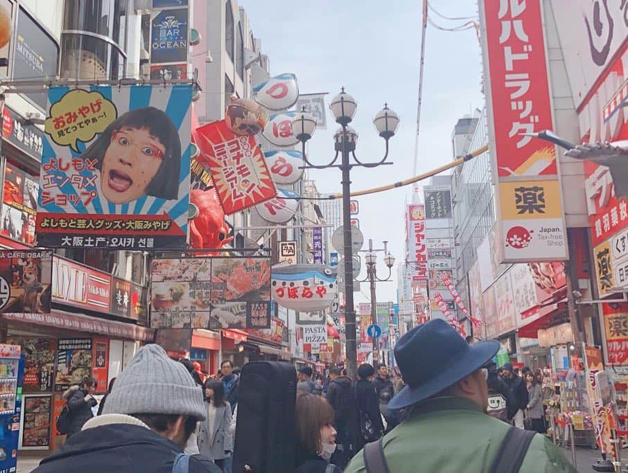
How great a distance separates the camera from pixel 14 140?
12.8 m

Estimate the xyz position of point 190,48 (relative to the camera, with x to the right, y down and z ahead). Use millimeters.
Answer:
(-4142, -6289, 21312)

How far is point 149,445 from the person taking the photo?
1.84m

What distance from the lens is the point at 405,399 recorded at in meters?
2.24

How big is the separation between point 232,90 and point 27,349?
2021cm

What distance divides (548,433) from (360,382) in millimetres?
9330

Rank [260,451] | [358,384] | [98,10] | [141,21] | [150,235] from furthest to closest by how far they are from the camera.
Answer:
[141,21] → [98,10] → [150,235] → [358,384] → [260,451]

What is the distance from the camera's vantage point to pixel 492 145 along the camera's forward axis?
14.6 meters

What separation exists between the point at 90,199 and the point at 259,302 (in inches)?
235

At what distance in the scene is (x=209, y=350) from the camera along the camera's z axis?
26.7 m

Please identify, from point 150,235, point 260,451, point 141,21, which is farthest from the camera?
point 141,21

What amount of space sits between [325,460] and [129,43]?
56.6ft

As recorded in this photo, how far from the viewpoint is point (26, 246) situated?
1345cm

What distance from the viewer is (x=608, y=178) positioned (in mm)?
13039

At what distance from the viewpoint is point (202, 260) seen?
16453mm

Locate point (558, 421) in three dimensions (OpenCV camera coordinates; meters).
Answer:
(5.81, 4.40, 15.12)

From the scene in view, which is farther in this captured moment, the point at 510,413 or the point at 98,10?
the point at 98,10

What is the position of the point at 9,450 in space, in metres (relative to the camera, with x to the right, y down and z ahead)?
(-4.46, 3.14, 9.33)

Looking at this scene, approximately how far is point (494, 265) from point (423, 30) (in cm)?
1415

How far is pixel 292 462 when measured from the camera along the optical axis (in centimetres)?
446

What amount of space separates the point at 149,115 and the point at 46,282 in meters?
3.66

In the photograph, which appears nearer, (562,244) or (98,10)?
(562,244)

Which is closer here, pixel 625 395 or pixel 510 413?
pixel 510 413
